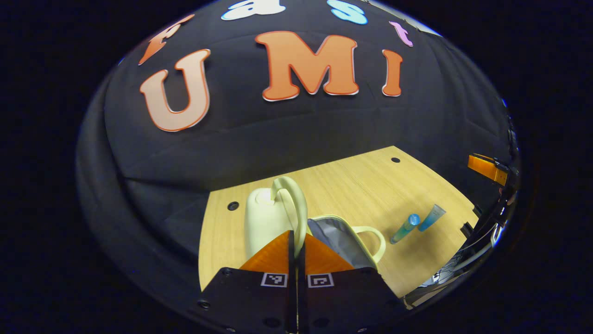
Prompt: What's the distance from my viewpoint to the spot at pixel (x=256, y=258)?
(A) 18.7 centimeters
(B) 27.2 centimeters
(C) 8.8 centimeters
(D) 12.8 centimeters
Response: (C) 8.8 centimeters

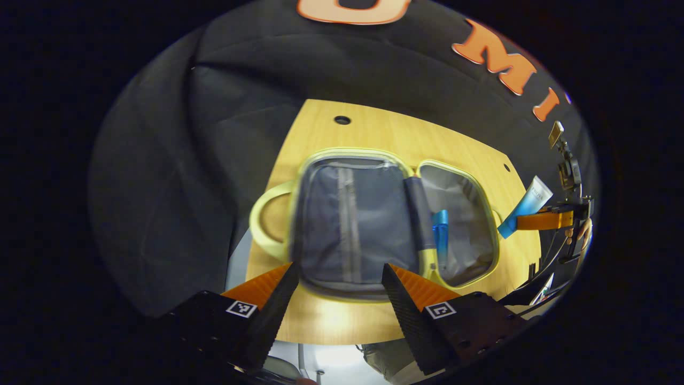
Prompt: What's the distance from my viewpoint to the spot at pixel (x=361, y=112)?
(A) 211.3 centimeters
(B) 53.3 centimeters
(C) 106.1 centimeters
Response: (B) 53.3 centimeters

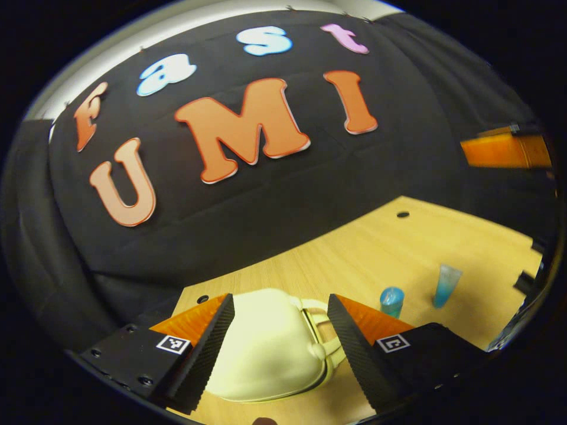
Prompt: What's the distance from my viewpoint to the spot at pixel (x=382, y=136)?
(A) 16.3 centimeters
(B) 52.4 centimeters
(C) 24.0 centimeters
(D) 35.5 centimeters
Response: (B) 52.4 centimeters

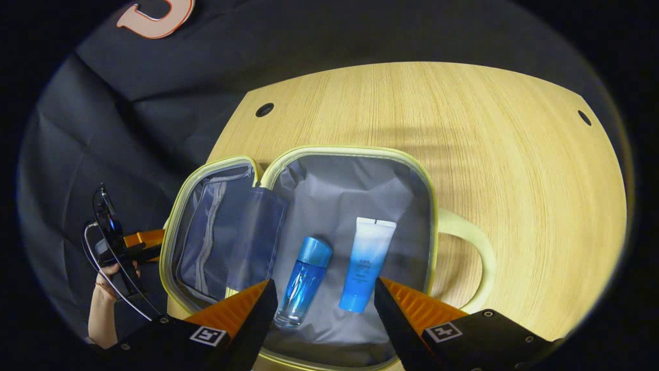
Prompt: What's the distance from my viewpoint to the spot at pixel (x=229, y=314)?
(A) 5.1 centimeters
(B) 8.6 centimeters
Response: (B) 8.6 centimeters

